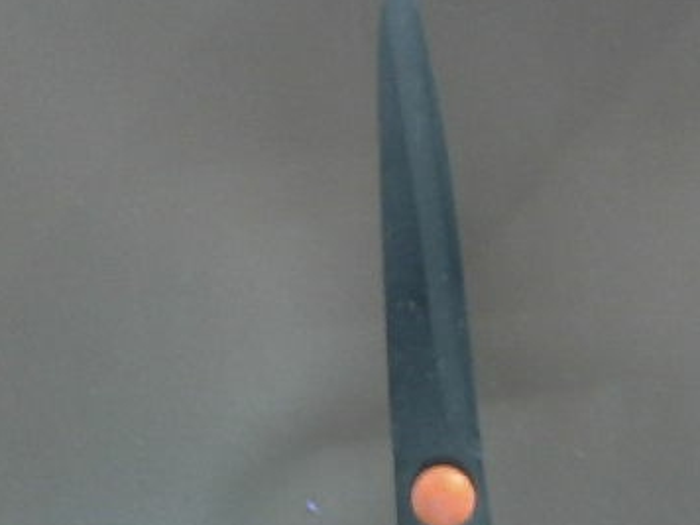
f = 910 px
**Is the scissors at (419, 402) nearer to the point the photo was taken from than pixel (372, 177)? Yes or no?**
yes

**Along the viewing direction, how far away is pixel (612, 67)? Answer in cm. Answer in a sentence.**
Relative to the camera, pixel (612, 67) sits at a depth of 22.9 cm.

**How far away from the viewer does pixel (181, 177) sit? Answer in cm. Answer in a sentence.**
Pixel (181, 177) has a depth from the camera of 23.0 cm.

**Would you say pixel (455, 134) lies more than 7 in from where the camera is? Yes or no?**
yes

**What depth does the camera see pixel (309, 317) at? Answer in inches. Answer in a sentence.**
From the lens, pixel (309, 317) is about 9.4 in away.

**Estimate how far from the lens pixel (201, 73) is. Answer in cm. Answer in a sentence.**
Looking through the camera, pixel (201, 73) is about 22.5 cm away.

